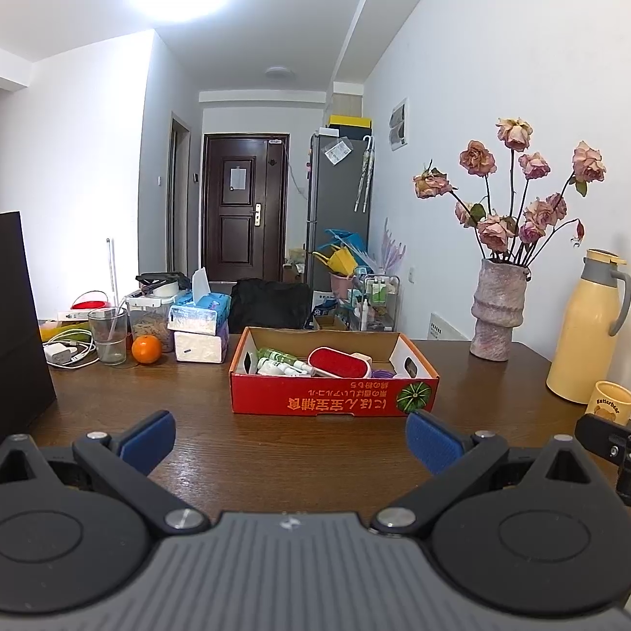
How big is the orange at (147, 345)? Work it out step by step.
Physical span ≈ 6.3 cm
Opposite edges: (147, 334), (147, 365)
Span in the image = 365 − 334 = 31 px
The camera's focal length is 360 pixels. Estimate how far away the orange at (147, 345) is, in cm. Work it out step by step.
Distance from the camera = focal length × physical span / span in the image = 360 × 6.3 / 31 = 73.2 cm
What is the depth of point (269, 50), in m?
2.816
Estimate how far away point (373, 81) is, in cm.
284.3
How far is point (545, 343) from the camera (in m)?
0.903
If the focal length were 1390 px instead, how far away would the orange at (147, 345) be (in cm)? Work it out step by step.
Distance from the camera = focal length × physical span / span in the image = 1390 × 6.3 / 31 = 282.5 cm
